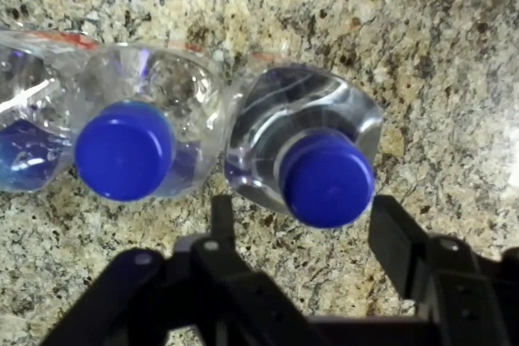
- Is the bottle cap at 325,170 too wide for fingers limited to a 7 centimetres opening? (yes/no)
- No.
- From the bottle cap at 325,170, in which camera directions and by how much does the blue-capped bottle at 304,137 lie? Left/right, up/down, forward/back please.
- 0.4 centimetres left, then 1.2 centimetres up, then 1.5 centimetres forward.
